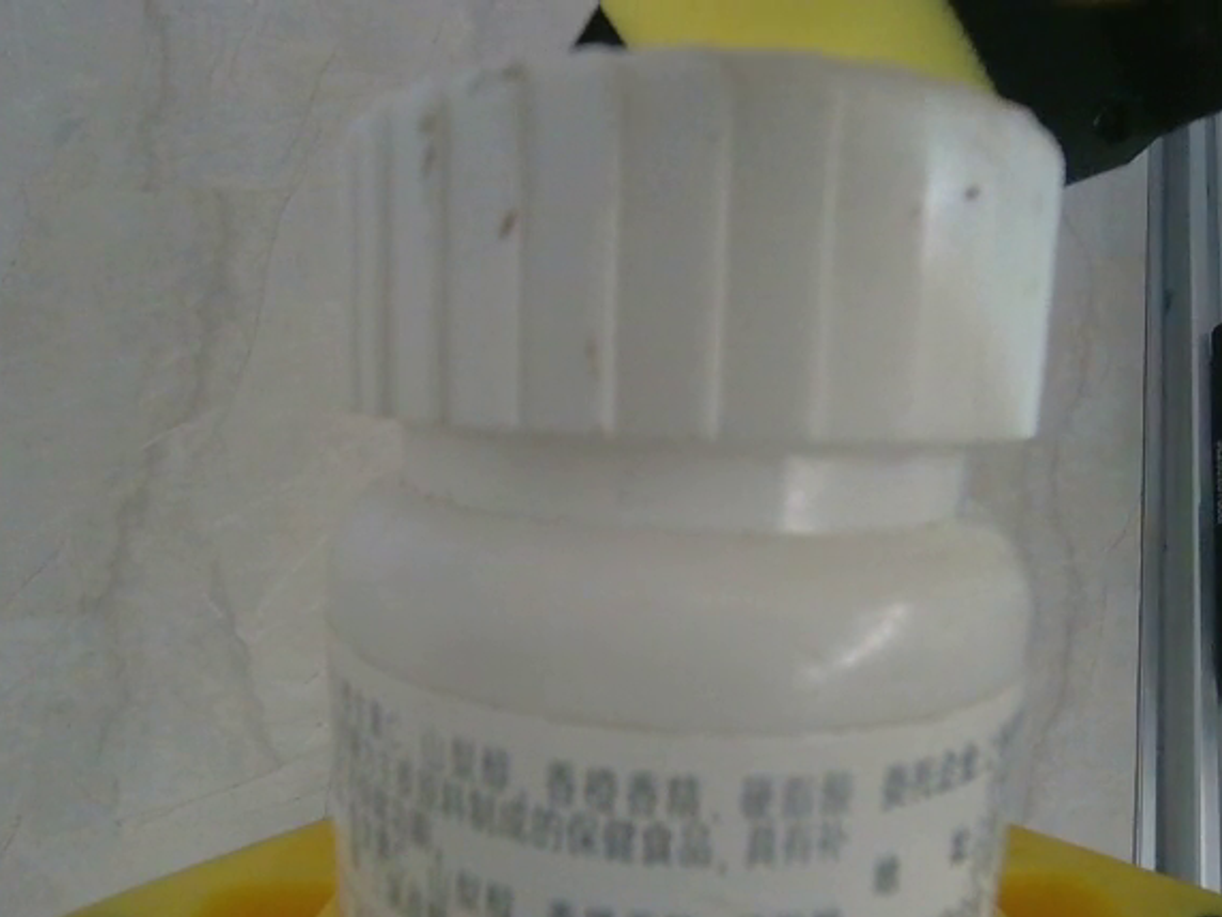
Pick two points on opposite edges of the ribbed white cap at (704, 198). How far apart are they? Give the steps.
Actual span ≈ 2.1 cm
Edge pixels: (695, 439), (711, 50)
Span in the image = √((711 - 695)² + (439 - 50)²) = 389 px
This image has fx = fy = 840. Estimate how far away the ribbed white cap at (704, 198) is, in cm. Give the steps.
Depth = focal length × actual span / span in the image = 840 × 2.1 / 389 = 4.5 cm
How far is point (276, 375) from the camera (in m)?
0.28
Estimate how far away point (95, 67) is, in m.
0.30
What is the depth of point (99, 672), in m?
0.24
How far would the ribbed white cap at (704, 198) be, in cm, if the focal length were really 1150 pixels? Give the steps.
Depth = focal length × actual span / span in the image = 1150 × 2.1 / 389 = 6.2 cm
